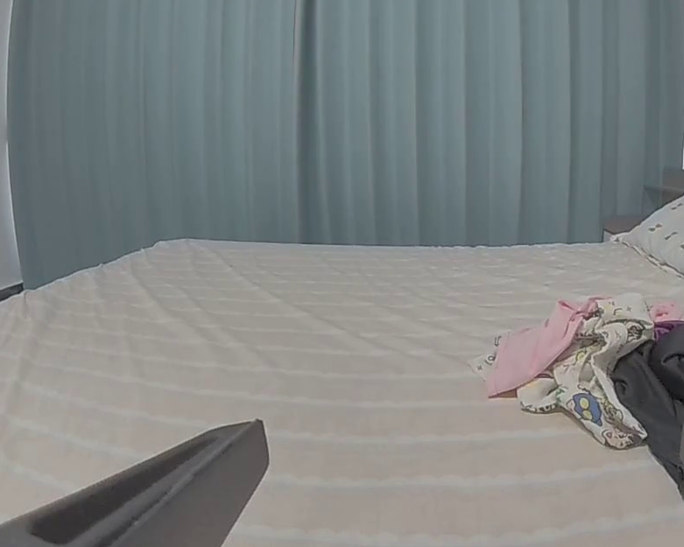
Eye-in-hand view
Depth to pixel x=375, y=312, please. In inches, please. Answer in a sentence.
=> The camera sees pixel x=375, y=312 at a depth of 37.5 inches.
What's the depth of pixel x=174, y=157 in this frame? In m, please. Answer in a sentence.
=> The camera is separated from pixel x=174, y=157 by 2.034 metres.
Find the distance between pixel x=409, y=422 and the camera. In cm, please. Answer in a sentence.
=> Relative to the camera, pixel x=409, y=422 sits at a depth of 56.8 centimetres.
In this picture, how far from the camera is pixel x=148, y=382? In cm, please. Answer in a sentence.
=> Pixel x=148, y=382 has a depth from the camera of 69.8 centimetres.
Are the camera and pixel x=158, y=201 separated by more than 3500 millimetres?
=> No.
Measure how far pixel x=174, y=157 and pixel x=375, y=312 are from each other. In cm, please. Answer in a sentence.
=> The straight-line distance between pixel x=174, y=157 and pixel x=375, y=312 is 148.6 centimetres.
